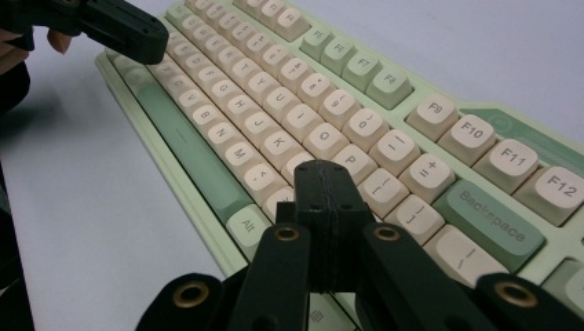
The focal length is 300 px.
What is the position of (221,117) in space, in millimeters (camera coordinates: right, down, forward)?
(-41, -27, 173)

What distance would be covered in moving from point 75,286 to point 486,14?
12.94 inches

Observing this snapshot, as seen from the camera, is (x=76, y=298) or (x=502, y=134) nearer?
(x=502, y=134)

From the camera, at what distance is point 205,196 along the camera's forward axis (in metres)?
0.150

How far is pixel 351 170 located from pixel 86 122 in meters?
0.213

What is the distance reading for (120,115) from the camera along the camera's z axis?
0.755 ft

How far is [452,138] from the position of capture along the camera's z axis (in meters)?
0.134

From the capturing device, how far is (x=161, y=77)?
7.87 inches

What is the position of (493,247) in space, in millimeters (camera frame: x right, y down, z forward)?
(76, 31, 112)

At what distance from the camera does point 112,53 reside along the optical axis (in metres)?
0.226

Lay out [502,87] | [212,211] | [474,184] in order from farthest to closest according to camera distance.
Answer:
[502,87], [212,211], [474,184]

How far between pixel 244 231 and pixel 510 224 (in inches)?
4.19

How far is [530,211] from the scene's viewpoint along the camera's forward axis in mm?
119

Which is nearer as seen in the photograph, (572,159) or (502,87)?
(572,159)

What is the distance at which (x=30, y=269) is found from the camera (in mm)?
171

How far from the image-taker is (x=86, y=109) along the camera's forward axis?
24.0 centimetres

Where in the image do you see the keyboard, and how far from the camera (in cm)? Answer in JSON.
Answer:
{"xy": [289, 116], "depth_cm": 16.3}

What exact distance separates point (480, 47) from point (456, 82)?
4.0 centimetres
